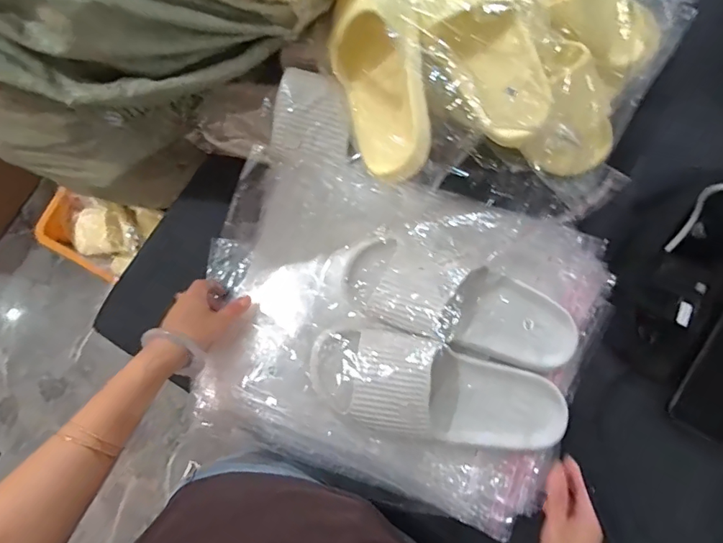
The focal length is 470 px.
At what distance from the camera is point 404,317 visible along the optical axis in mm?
510

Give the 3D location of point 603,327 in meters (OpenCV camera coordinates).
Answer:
(0.291, 0.067, 0.550)

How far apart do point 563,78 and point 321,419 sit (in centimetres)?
45.6

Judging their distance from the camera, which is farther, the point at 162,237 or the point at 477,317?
the point at 162,237

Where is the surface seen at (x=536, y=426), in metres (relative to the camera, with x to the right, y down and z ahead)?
(0.194, 0.172, 0.515)

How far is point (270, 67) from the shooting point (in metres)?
0.572

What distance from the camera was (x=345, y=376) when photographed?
1.642 ft

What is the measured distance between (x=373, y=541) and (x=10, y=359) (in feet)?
4.792

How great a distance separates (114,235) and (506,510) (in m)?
0.867

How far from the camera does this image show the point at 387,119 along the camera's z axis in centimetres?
45.9

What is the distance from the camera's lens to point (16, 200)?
1.498 meters

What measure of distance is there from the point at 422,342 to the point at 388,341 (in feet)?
0.127

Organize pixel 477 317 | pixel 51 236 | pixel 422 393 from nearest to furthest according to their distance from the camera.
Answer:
pixel 422 393 → pixel 477 317 → pixel 51 236

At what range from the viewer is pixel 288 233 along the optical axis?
565 mm

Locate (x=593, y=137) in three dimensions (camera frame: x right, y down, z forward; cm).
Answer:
(26.3, -15.2, 51.6)

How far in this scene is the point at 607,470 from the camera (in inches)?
21.11

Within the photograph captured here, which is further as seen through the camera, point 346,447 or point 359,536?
point 346,447

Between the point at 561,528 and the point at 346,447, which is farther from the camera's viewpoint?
the point at 346,447

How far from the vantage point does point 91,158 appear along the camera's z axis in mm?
703

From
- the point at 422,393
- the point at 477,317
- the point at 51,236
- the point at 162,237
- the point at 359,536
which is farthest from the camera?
the point at 51,236

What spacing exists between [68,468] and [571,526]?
457mm

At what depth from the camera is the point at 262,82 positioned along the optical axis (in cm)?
58.7

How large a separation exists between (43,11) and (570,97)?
0.512m
